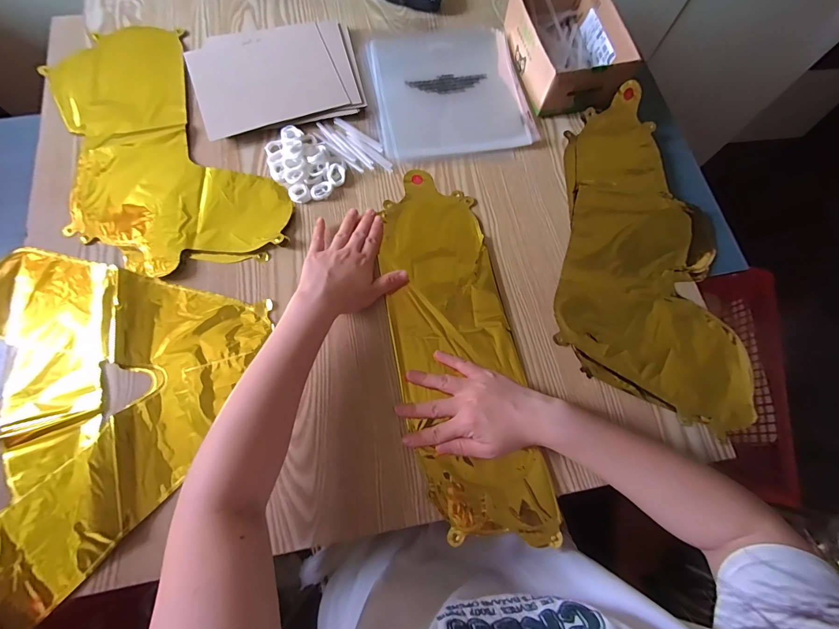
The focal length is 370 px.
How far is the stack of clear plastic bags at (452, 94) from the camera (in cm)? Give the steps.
Endpoints: (376, 103), (520, 84)
Real span ≈ 21.0 cm
Span in pixels = √((520 − 376)² + (103 − 84)²) = 145 px
Depth = focal length × real span ÷ span in pixels = 370 × 21.0 ÷ 145 = 53.6 cm
